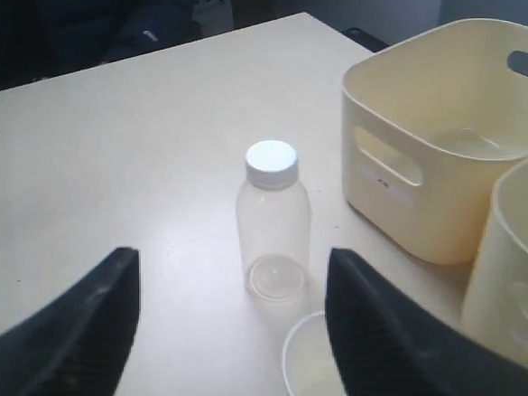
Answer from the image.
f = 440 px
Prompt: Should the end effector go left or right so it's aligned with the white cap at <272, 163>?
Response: right

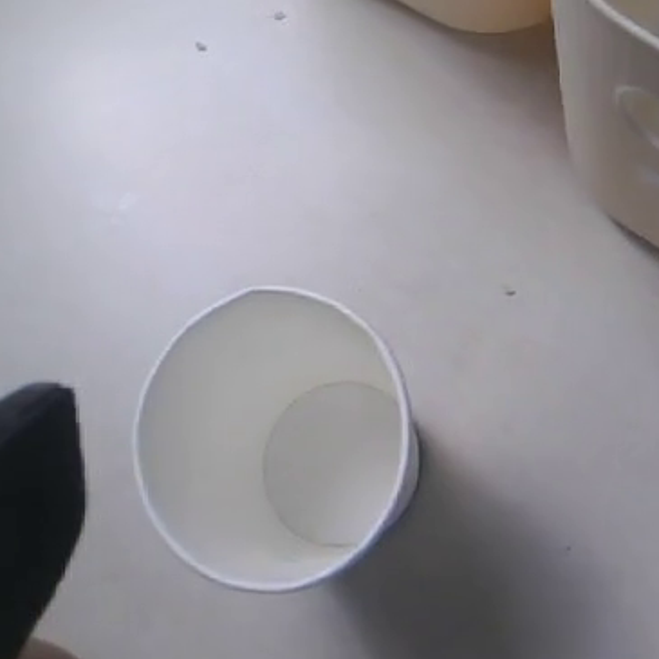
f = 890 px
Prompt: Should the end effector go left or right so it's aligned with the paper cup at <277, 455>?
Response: left

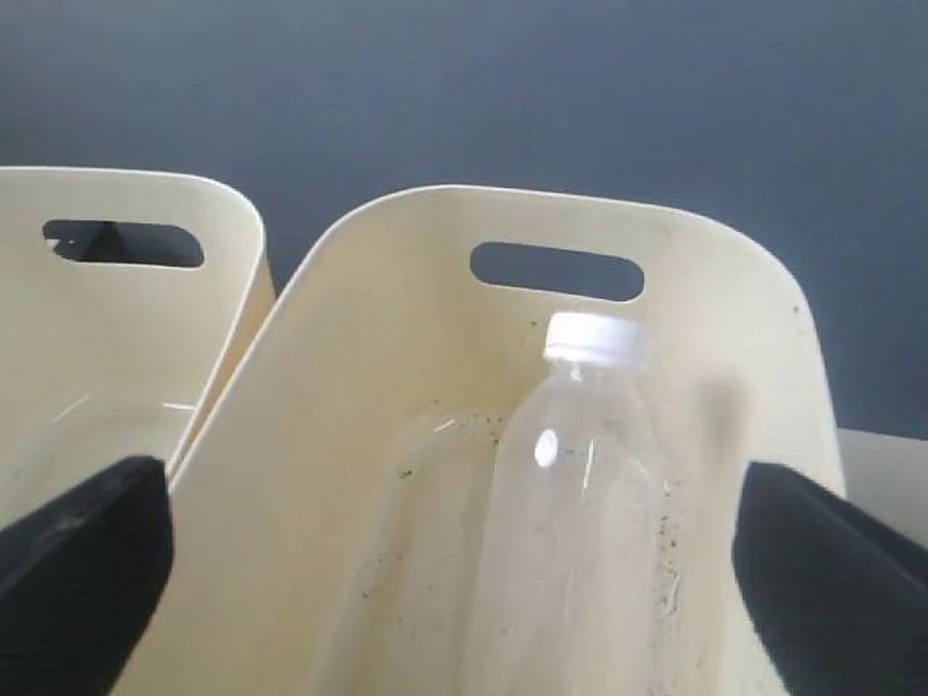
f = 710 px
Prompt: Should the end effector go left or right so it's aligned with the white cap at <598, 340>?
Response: right

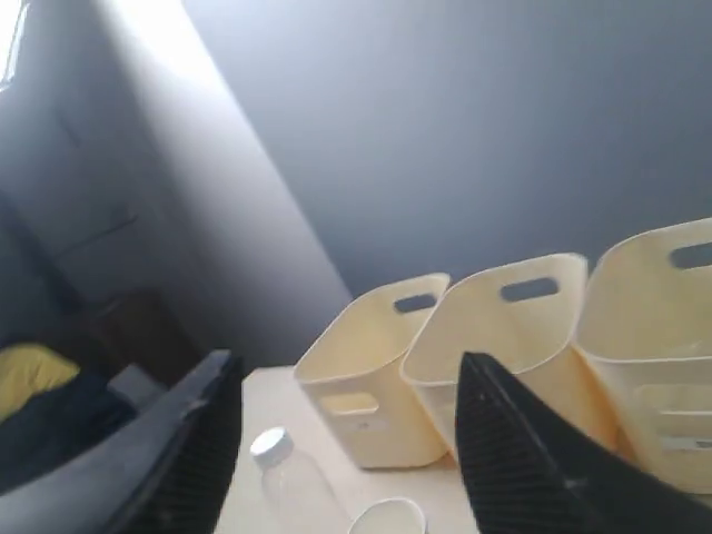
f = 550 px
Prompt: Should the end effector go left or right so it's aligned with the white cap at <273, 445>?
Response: left

